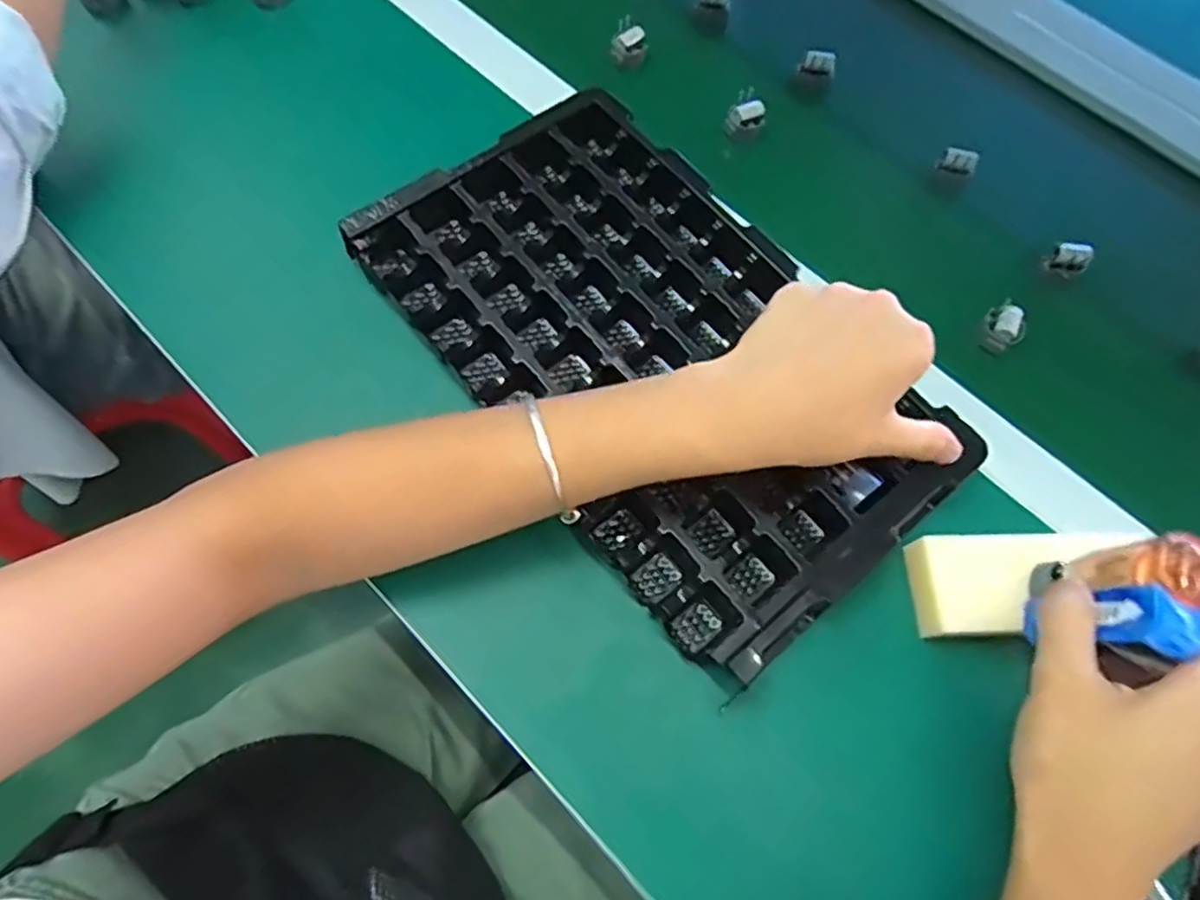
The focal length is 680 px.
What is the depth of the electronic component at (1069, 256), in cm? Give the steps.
Opposite edges: (1047, 258), (1093, 258)
Physical size: about 3.1 cm
Apparent size = 1093 - 1047 = 46 px
Distance = focal length * physical size / apparent size = 680 * 3.1 / 46 = 45.8 cm
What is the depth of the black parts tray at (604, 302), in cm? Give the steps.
Opposite edges: (429, 171), (844, 598)
Physical size: about 35.6 cm
Apparent size = sqrt((844 - 429)^2 + (598 - 171)^2) = 595 px
Distance = focal length * physical size / apparent size = 680 * 35.6 / 595 = 40.7 cm
